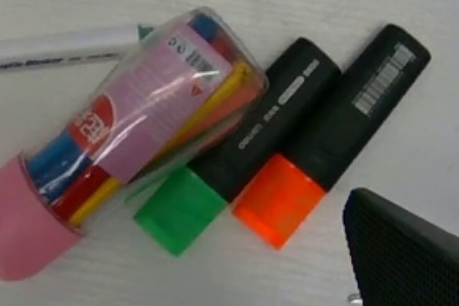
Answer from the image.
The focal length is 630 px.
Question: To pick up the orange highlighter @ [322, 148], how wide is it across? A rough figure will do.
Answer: 1 in

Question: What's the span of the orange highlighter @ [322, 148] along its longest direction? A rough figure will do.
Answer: 4 in

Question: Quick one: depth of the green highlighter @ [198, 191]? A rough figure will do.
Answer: 10 in

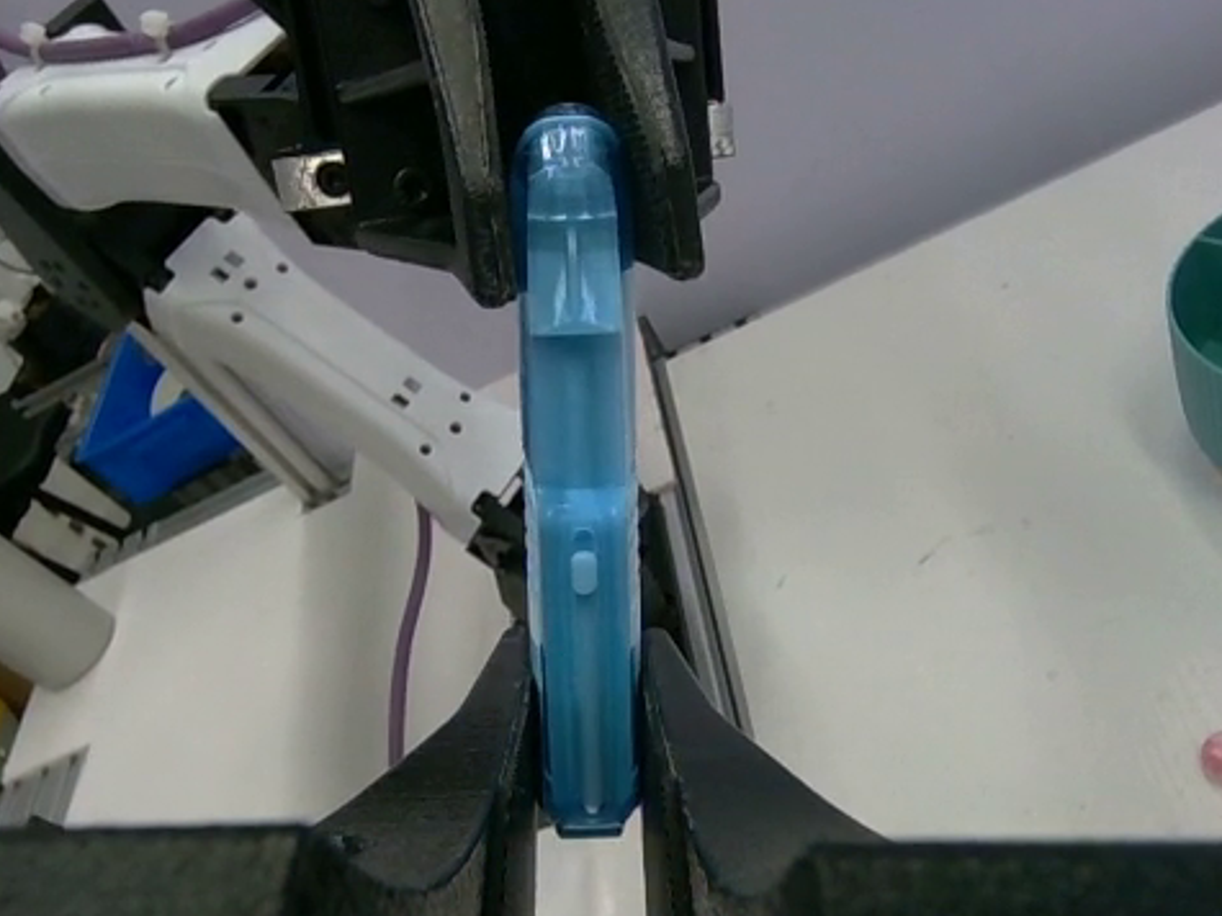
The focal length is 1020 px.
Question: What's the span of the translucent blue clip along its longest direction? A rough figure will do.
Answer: 3 in

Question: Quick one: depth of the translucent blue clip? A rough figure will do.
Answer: 4 in

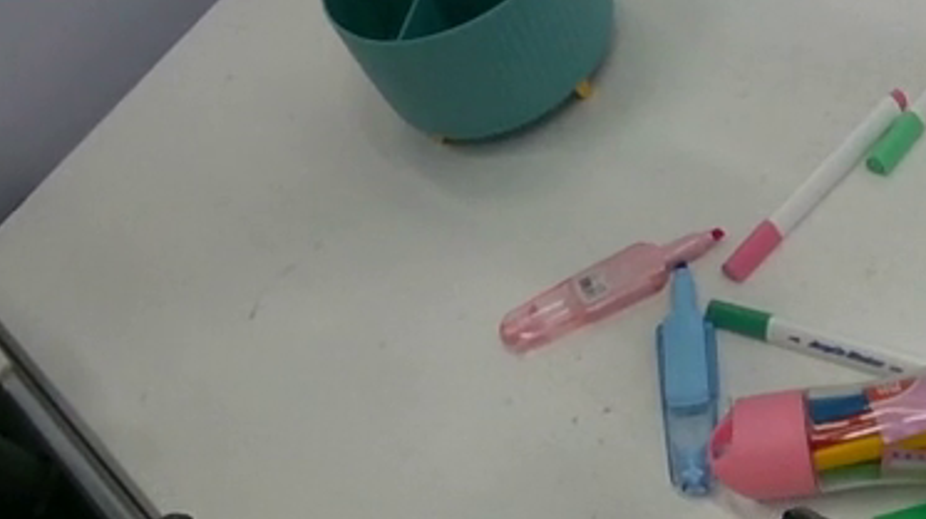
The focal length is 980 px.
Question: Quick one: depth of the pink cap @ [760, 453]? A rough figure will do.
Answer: 15 in

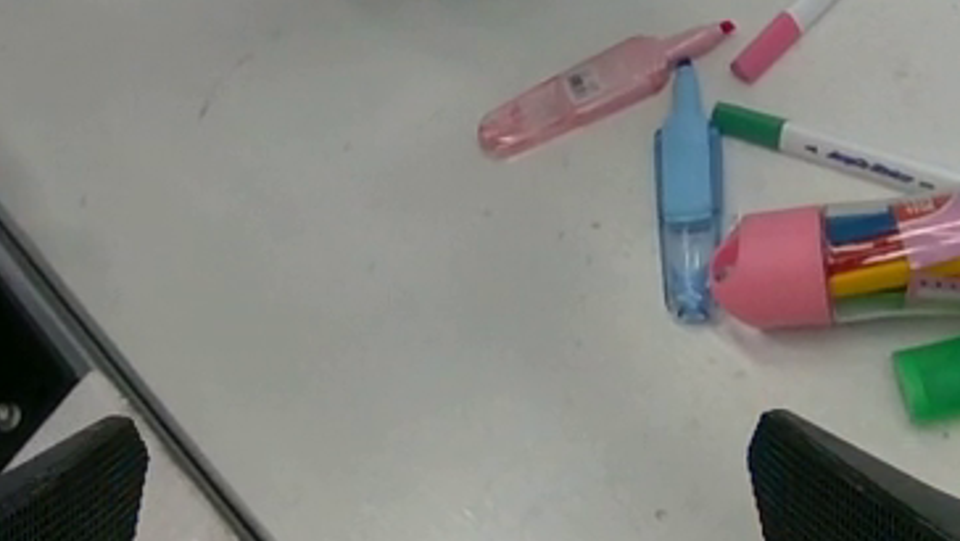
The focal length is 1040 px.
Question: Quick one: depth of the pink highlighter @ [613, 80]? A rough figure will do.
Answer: 17 in

